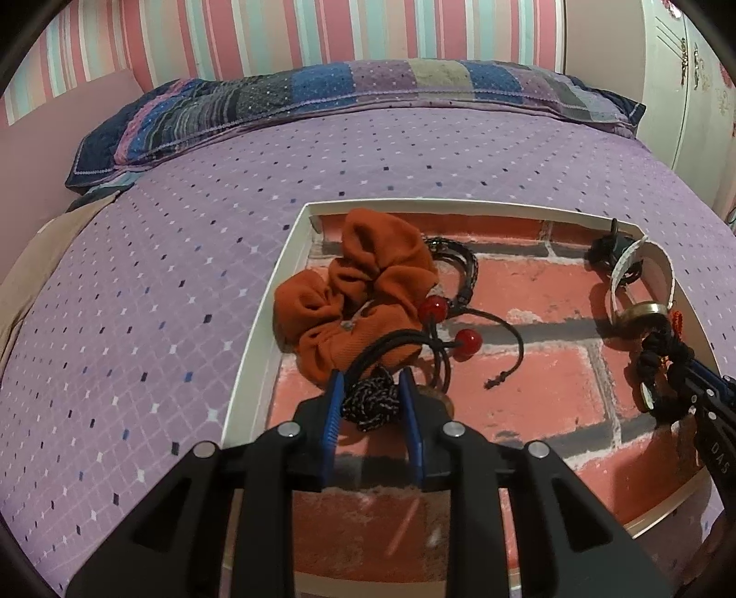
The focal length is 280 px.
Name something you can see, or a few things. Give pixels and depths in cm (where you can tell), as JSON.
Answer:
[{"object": "patchwork pillow", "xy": [322, 97], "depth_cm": 57.9}, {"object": "dark braided bracelet", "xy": [468, 270]}, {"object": "purple diamond-pattern bedspread", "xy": [184, 276], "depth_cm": 23.1}, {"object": "orange scrunchie", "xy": [354, 295], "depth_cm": 15.5}, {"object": "black speckled cord knot", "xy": [370, 401]}, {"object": "shallow white tray", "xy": [258, 350], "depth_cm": 13.8}]

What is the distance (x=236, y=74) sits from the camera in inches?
35.89

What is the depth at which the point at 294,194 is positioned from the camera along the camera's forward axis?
0.302 m

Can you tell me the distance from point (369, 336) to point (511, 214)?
0.540ft

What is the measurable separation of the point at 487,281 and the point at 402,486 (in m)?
0.145

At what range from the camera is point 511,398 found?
0.439 ft

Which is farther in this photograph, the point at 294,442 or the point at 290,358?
the point at 290,358

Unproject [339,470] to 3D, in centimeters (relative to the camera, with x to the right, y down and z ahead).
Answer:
(-1.4, 8.1, 11.9)

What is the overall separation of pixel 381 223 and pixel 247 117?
70.5cm

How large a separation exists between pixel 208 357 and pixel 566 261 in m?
0.290

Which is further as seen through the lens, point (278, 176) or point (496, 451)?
point (278, 176)

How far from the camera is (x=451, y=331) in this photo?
6.48 inches

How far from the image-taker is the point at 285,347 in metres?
0.166

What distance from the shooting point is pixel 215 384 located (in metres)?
0.156

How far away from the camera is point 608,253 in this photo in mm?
178

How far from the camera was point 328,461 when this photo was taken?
0.226 ft

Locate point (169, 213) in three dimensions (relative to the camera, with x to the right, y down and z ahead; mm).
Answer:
(-298, -132, 333)

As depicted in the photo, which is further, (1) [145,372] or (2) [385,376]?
(1) [145,372]
